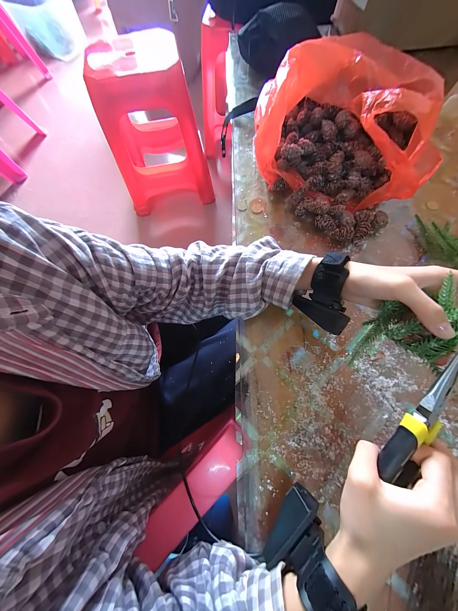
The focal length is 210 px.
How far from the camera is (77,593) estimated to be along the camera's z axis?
0.550 ft

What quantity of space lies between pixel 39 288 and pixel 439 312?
33.7cm

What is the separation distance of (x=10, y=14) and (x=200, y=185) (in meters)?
1.916

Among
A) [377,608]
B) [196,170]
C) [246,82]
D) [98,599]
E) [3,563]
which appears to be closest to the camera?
[3,563]

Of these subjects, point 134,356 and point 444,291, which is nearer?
point 444,291

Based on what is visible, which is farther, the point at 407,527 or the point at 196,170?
the point at 196,170

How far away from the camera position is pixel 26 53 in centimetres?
140.5

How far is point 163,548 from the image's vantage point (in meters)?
0.269

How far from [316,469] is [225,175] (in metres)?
1.386

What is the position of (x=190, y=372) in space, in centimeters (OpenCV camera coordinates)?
(-7.2, 12.6, 38.8)

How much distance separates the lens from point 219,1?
71.5 centimetres

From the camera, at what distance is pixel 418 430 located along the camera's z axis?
17.1 cm

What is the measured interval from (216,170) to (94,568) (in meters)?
1.461

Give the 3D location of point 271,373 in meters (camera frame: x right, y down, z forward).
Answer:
(0.060, 0.096, 0.292)

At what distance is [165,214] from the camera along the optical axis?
116.6 cm

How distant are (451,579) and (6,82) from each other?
3.201 m

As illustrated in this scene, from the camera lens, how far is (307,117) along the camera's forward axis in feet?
1.210

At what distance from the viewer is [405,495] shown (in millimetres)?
160

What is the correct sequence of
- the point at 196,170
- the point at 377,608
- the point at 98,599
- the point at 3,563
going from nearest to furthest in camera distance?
the point at 3,563, the point at 98,599, the point at 377,608, the point at 196,170

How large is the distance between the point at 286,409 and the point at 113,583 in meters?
0.233

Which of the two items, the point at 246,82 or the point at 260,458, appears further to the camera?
the point at 246,82

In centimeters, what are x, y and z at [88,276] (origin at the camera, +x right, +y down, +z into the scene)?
(-14.9, -3.1, 21.8)

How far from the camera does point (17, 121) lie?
1438mm
